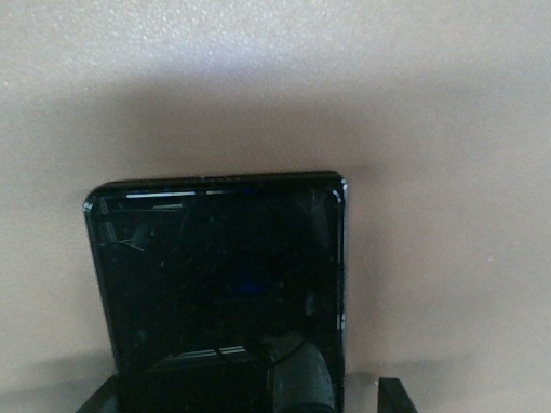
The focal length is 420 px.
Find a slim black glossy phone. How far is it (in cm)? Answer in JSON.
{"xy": [220, 270], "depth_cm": 11.9}
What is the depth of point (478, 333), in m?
0.143
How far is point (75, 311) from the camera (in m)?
0.131
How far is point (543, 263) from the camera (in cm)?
13.6
